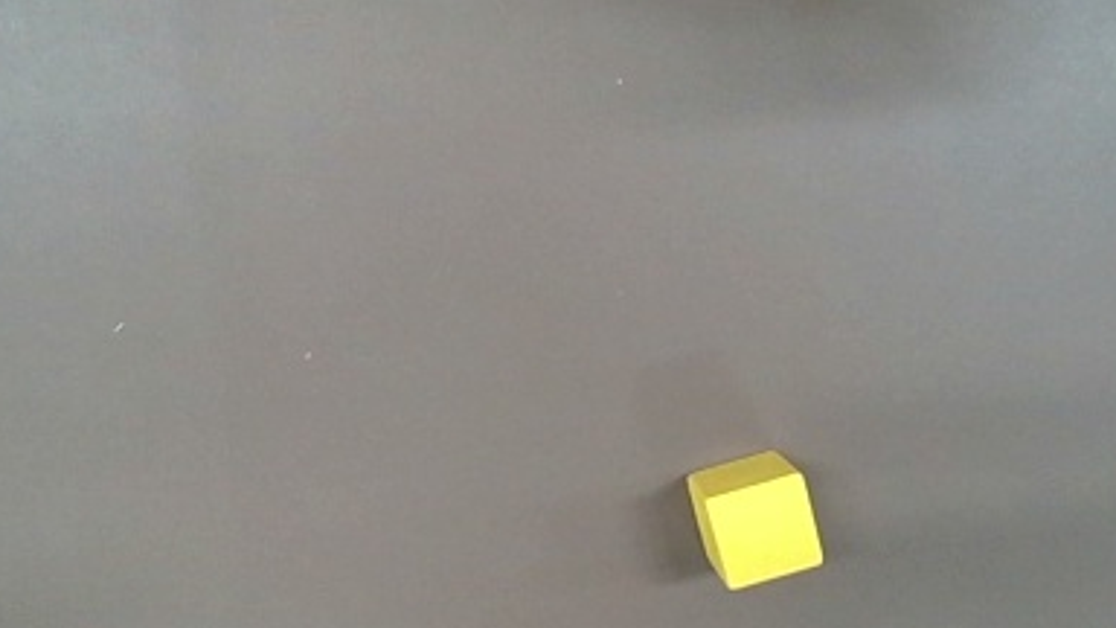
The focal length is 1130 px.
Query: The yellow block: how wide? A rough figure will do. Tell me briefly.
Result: About 5 centimeters, judging by the image.
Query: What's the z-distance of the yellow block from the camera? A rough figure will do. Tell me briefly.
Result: Somewhere near 54 centimeters.
